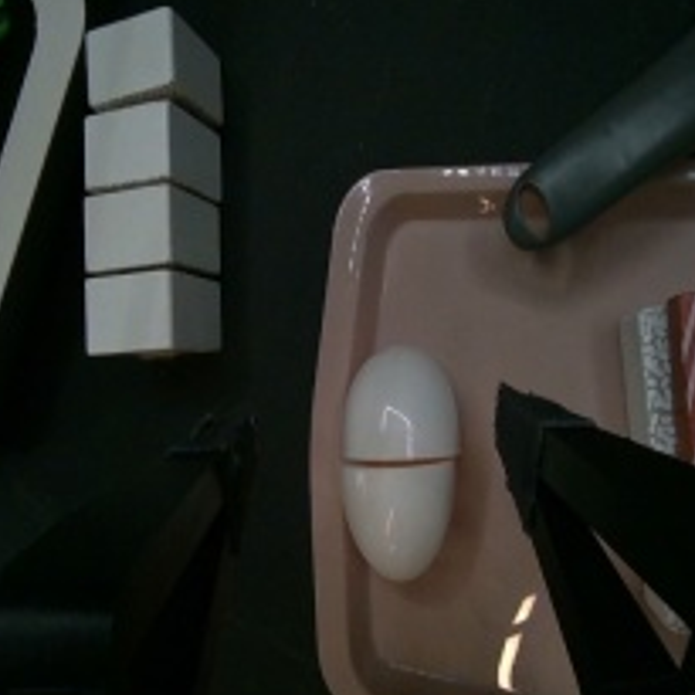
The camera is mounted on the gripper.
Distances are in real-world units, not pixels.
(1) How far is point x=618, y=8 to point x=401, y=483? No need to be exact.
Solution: It comes to 13 cm.
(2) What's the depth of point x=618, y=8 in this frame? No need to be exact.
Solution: The depth is 17 cm.
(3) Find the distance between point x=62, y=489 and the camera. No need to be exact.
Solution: Depth: 22 cm.
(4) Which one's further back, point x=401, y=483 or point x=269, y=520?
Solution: Point x=269, y=520 is deeper.
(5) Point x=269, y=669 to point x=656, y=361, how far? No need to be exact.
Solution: Close to 15 cm.
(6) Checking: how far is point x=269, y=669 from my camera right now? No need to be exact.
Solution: 19 cm.
